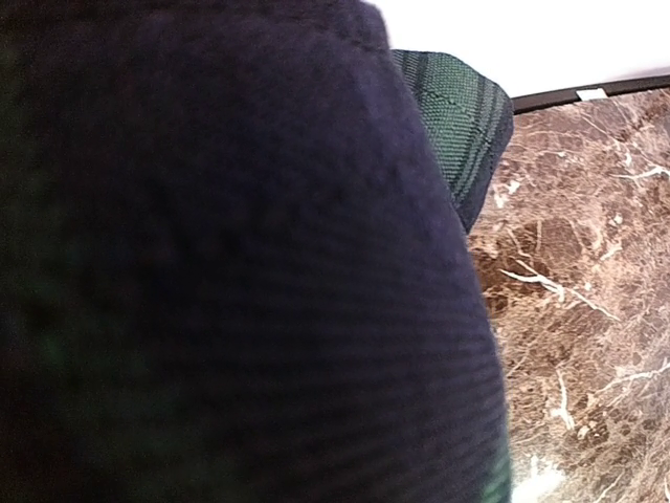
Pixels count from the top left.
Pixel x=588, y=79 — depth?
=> About 39.7 cm from the camera.
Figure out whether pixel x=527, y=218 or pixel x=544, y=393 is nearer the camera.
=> Pretty sure it's pixel x=544, y=393.
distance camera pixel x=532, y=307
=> Roughly 32.5 cm.
